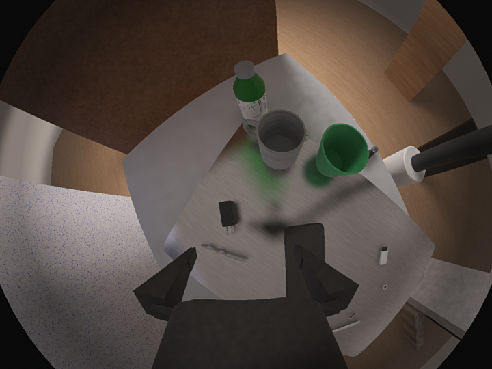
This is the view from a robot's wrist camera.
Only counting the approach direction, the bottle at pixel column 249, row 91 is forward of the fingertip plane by 13.1 centimeters.
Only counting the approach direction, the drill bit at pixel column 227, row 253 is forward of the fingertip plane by 14.3 centimeters.
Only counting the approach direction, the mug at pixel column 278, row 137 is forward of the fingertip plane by 20.8 centimeters.
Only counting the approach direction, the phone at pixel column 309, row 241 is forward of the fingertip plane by 12.5 centimeters.
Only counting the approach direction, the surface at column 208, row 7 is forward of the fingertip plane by 14.2 centimeters.
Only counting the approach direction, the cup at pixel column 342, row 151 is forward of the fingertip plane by 16.0 centimeters.
